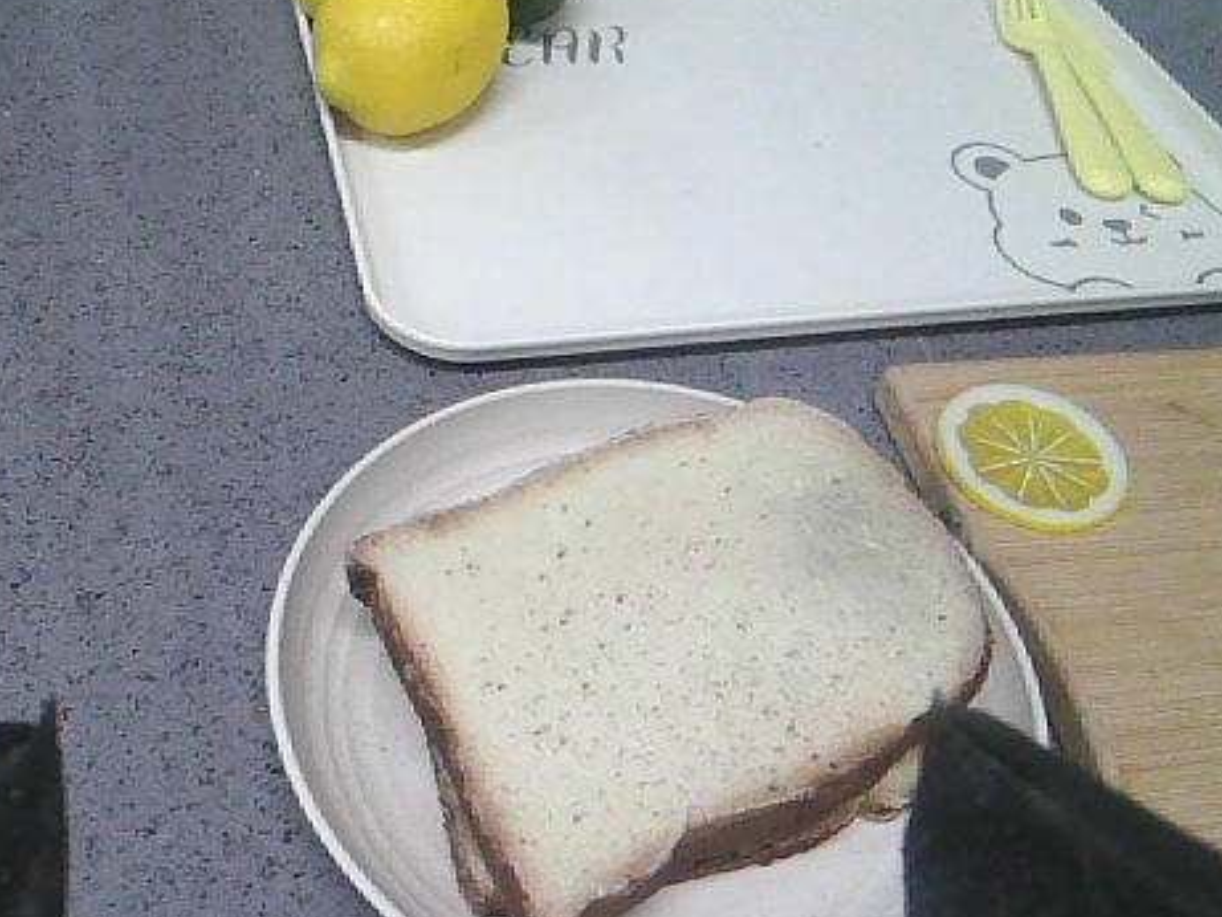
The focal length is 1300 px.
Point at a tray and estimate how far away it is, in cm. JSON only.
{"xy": [759, 136], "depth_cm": 53.6}
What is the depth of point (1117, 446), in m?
0.410
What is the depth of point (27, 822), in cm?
9.4
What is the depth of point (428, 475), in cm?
37.9
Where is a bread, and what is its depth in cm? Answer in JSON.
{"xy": [671, 647], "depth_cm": 30.6}
